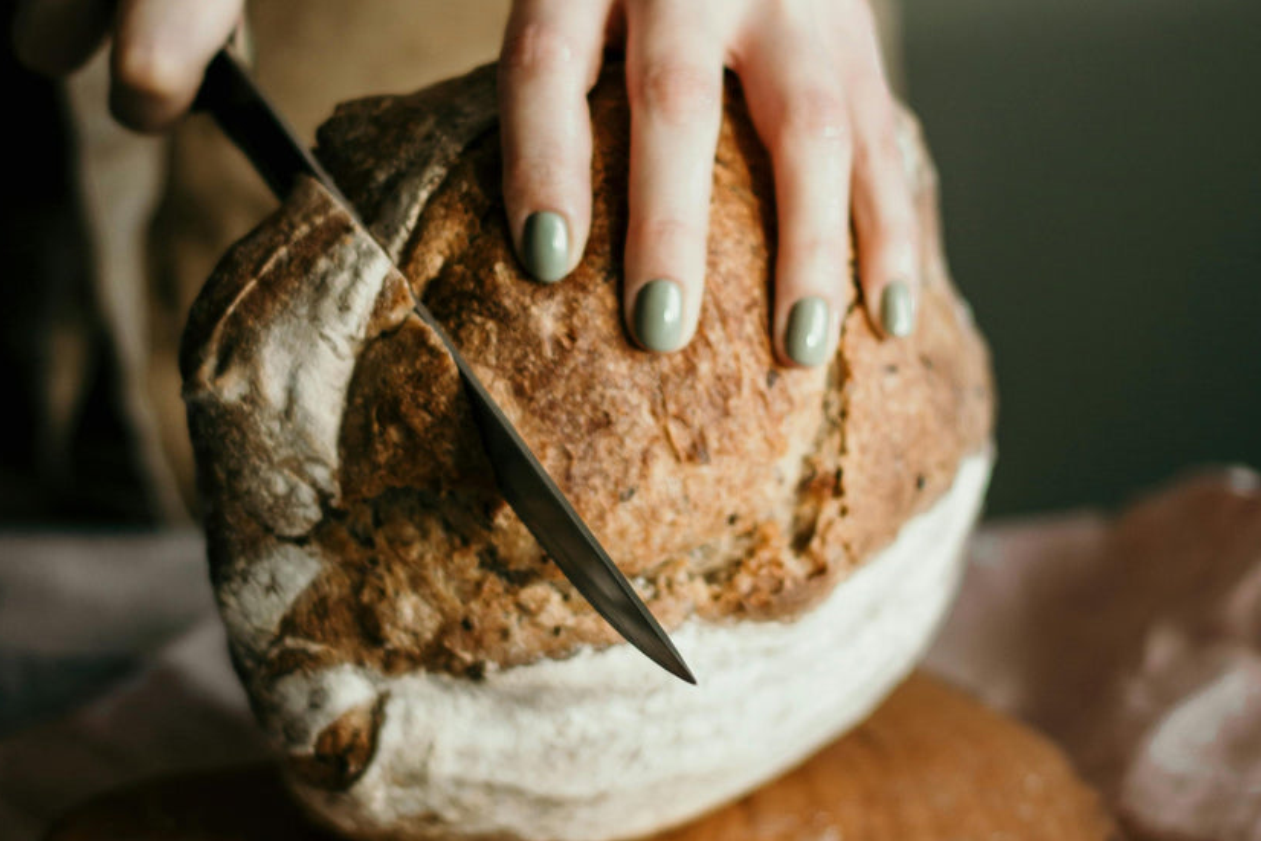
The surface at (205, 368) lies at roughly 60.0 cm from the camera.
The loaf of bread has a depth from the camera of 58.5 cm.
The distance separating the knife at (490, 420) and the loaf of bread at (640, 449) is roughly 4.1 cm.
Comparing the knife at (490, 420) and the surface at (23, 797), the more distant object is the surface at (23, 797).
The surface at (382, 777) appears at a camera distance of 61.1 cm.
The distance separating the surface at (23, 797) and the surface at (205, 368) is roughly 20.2 cm.
From the lens, the surface at (373, 765) is about 60.9 cm away.
The surface at (373, 765) and the surface at (382, 777) are 0.5 cm apart.
